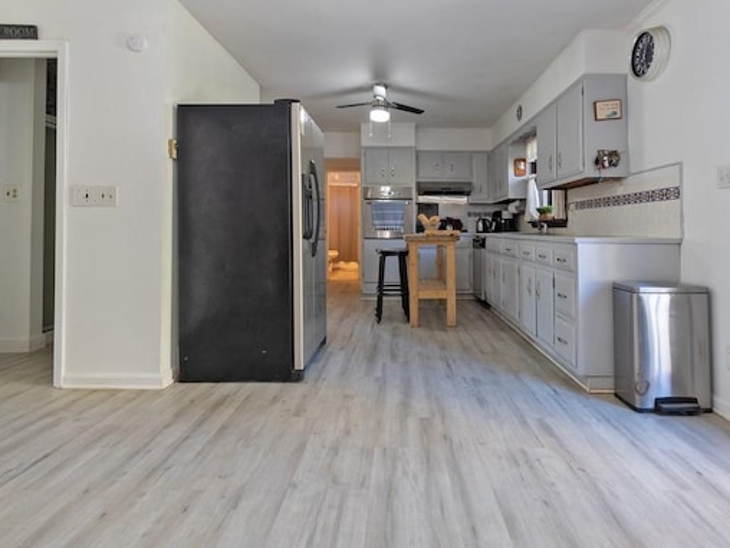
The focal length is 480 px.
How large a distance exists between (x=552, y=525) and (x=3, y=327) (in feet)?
14.1

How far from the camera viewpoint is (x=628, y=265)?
2836mm

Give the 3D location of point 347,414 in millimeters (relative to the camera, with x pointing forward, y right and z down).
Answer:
(2427, -93, 720)

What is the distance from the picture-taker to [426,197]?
23.9 feet

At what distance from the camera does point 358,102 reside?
5704 mm

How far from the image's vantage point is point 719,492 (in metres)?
1.65

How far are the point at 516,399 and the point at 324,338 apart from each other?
5.81 feet

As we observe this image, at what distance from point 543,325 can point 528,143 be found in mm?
3167

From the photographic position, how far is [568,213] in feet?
15.1

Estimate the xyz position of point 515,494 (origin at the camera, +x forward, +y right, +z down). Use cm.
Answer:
(163, 51, 76)

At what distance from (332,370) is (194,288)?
1060 millimetres

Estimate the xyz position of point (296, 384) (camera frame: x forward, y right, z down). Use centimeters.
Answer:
(295, -43, 69)

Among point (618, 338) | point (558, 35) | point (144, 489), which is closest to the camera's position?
point (144, 489)

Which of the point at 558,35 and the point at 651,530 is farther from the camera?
the point at 558,35

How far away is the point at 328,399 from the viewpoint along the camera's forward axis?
2.68 meters

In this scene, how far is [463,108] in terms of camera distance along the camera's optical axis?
6.03 m

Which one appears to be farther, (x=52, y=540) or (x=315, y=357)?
(x=315, y=357)

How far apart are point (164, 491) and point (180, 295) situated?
155 centimetres

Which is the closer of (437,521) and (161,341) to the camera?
(437,521)

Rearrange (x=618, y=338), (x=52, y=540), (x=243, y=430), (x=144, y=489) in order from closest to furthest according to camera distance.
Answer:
(x=52, y=540) < (x=144, y=489) < (x=243, y=430) < (x=618, y=338)

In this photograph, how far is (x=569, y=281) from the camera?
301 cm

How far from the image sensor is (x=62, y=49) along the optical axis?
2904 millimetres

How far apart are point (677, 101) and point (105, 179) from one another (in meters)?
3.46
